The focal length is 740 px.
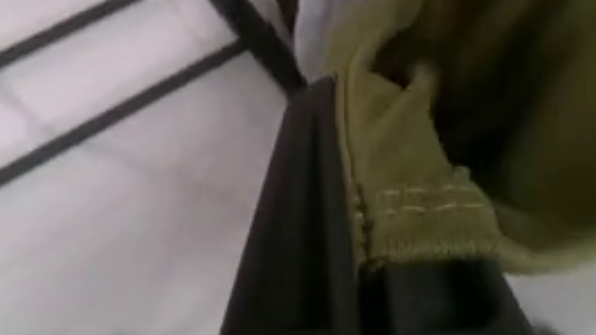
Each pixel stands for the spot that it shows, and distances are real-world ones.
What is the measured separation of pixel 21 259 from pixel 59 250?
43mm

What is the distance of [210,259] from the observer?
86.2 centimetres

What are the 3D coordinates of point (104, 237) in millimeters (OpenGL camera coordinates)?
(-225, -80, -850)

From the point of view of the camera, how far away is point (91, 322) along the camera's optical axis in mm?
813

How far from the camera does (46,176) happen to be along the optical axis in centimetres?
86.5

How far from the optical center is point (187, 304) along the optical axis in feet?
2.749

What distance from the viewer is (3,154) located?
2.833 ft

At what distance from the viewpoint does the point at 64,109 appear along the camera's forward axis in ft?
2.940

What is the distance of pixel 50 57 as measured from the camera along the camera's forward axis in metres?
0.918

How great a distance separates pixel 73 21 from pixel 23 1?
0.076 m

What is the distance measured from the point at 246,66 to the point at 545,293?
474 mm

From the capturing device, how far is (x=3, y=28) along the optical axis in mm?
924

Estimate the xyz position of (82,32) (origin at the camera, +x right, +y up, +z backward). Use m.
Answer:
(-0.282, 0.177, -0.937)

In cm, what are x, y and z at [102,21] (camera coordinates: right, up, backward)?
(-25.9, 19.5, -94.9)

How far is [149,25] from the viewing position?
95.7 centimetres
